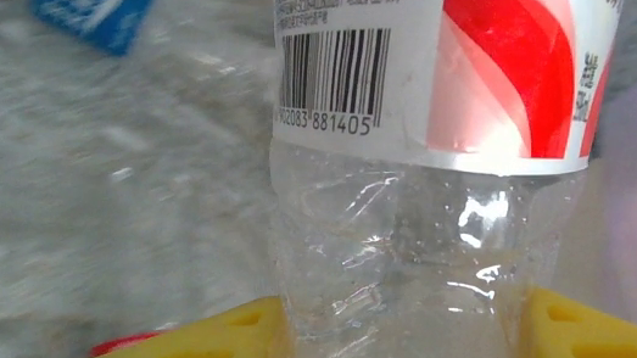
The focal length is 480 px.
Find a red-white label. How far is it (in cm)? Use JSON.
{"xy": [448, 14], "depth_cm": 6.7}
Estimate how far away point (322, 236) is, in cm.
7.9
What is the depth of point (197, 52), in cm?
44.7
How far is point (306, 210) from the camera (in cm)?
7.9
